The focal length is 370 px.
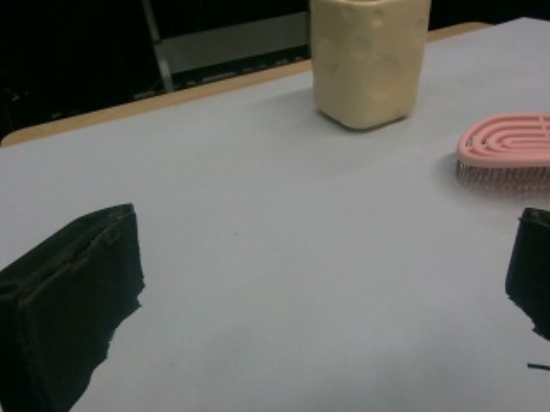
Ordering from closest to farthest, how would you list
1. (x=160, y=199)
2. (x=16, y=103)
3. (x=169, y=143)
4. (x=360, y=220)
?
(x=360, y=220) → (x=160, y=199) → (x=169, y=143) → (x=16, y=103)

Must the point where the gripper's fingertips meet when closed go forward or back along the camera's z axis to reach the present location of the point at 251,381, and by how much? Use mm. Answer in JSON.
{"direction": "forward", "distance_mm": 60}

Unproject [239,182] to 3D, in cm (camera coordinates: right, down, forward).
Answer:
(-2.8, -1.9, 30.3)

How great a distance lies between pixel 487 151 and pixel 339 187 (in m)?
0.11

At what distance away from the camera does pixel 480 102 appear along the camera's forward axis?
1.248 feet

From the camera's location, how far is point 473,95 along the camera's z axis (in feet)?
1.29

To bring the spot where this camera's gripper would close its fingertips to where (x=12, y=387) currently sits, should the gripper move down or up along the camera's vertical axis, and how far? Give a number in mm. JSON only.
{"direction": "down", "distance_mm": 20}

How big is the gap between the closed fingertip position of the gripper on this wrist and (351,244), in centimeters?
12.9

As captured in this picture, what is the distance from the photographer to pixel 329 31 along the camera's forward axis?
315 mm

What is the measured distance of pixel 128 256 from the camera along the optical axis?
3.29 inches

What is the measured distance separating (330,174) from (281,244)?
3.44 inches

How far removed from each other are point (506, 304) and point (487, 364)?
40mm

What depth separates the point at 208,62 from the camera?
1742 millimetres

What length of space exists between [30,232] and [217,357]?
184 mm

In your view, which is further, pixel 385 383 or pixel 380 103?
pixel 380 103

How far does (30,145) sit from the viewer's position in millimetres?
391

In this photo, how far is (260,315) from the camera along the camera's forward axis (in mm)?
201

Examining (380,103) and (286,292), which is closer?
(286,292)

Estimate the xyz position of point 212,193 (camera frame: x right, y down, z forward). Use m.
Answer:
(-0.049, -0.010, 0.295)

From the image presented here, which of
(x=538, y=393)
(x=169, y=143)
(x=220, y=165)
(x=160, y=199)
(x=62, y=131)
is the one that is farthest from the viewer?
(x=62, y=131)

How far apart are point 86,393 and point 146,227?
0.384ft

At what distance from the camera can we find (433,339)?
7.11 inches

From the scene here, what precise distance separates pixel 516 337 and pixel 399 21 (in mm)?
244

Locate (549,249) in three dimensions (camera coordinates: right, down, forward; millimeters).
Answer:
(58, 9, 76)

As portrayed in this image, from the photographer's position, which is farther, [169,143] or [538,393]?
[169,143]

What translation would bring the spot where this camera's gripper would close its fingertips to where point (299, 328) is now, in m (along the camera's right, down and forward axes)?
(-0.001, 0.056, 0.080)

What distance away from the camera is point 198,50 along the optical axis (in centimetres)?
169.1
